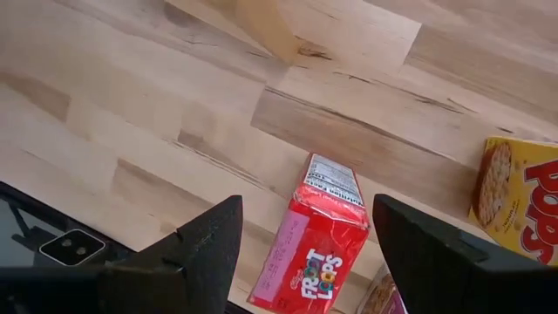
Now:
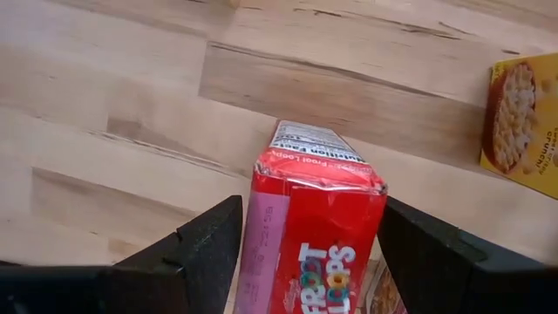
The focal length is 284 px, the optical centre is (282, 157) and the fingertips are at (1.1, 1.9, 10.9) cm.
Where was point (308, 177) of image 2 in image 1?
[323, 209]
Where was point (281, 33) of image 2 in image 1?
[320, 88]
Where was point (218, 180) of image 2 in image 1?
[252, 190]
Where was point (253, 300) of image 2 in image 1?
[272, 275]
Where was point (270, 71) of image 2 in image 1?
[308, 115]
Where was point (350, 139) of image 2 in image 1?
[363, 177]
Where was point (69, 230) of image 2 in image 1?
[134, 209]
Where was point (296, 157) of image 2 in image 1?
[319, 193]
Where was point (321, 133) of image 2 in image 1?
[341, 174]
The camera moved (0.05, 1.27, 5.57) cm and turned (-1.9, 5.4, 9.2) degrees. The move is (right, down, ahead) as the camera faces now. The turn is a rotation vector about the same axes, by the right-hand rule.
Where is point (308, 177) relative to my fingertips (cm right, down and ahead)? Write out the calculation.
Same point in image 1: (323, 209)
Lens distortion: small
Corrected for the turn = (323, 209) rotated by (1.9, -5.4, -9.2) degrees = (303, 194)
Shift in y = 194 - 177 = 17 px
Pixels from centre = 194 - 157 = 37 px
Depth = (focal length * move down - pixels from centre * move ahead) / shift = (284 * 1.27 - 37 * 5.57) / 17 = (360.68 - 206.09) / 17 = 154.59 / 17 = 9.1 cm
Right of the camera = (x - centre x) * depth / focal length = (308 - 282) * 9.1 / 284 = 0.8 cm
Down from the camera = (y - centre y) * depth / focal length = (177 - 157) * 9.1 / 284 = 0.6 cm
From the fingertips = (right, down, depth) - fingertips = (0.8, 0.6, 9.1) - (1.1, 1.9, 10.9) = (-0.3, -1.3, -1.8) cm
Would closing now pinch that exact spot? maybe
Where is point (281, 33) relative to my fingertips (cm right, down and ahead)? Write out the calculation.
Same point in image 1: (320, 88)
Lens distortion: small
Corrected for the turn = (320, 88) rotated by (1.9, -5.4, -9.2) degrees = (281, 75)
Shift in y = 75 - 33 = 42 px
Pixels from centre = 75 - 157 = -82 px
Depth = (focal length * move down - pixels from centre * move ahead) / shift = (284 * 1.27 - (-82) * 5.57) / 42 = (360.68 - (-456.74)) / 42 = 817.42 / 42 = 19.5 cm
Right of the camera = (x - centre x) * depth / focal length = (281 - 282) * 19.5 / 284 = -0.1 cm
Down from the camera = (y - centre y) * depth / focal length = (33 - 157) * 19.5 / 284 = -8.5 cm
From the fingertips = (right, down, depth) - fingertips = (-0.1, -8.5, 19.5) - (1.1, 1.9, 10.9) = (-1.2, -10.4, 8.6) cm
Would closing now pinch that exact spot? no
